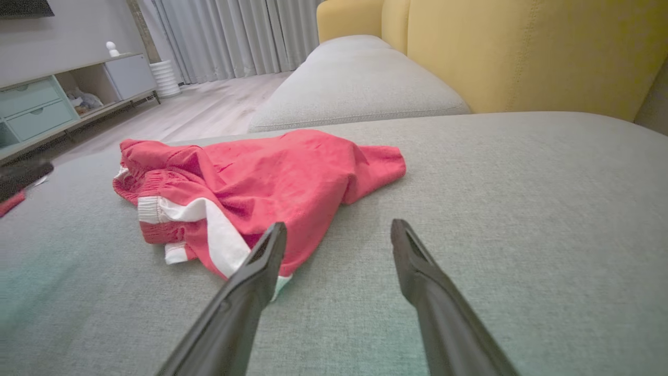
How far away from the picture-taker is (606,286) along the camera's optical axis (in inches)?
5.97

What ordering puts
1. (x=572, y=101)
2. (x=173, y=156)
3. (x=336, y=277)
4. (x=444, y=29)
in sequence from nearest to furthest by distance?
(x=336, y=277)
(x=173, y=156)
(x=572, y=101)
(x=444, y=29)

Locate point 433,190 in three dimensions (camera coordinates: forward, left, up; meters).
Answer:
(0.238, -0.091, 0.017)

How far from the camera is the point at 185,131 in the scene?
71.63 inches

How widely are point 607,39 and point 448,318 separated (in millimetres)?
676

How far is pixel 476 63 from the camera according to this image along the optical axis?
0.603 meters

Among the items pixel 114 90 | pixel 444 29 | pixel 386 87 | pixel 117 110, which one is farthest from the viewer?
pixel 117 110

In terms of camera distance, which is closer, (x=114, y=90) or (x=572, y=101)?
(x=572, y=101)

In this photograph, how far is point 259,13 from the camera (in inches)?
122.92

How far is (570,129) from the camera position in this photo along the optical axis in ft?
1.062

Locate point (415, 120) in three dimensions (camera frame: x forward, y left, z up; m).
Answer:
(0.402, -0.126, 0.138)

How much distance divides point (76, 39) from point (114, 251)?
328.1 cm

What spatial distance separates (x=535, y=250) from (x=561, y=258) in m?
0.016

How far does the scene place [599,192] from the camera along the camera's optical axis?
215mm

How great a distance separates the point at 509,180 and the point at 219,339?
0.268 metres

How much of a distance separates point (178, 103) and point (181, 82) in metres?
1.289

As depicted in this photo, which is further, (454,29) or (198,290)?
(454,29)

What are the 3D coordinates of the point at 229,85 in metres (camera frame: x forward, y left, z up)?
(3.084, 1.271, 1.491)

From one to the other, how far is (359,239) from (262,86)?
119.83 inches

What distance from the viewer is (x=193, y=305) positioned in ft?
0.585

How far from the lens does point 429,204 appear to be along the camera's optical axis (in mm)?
224

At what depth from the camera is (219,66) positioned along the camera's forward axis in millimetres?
3475

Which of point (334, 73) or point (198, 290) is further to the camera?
point (334, 73)
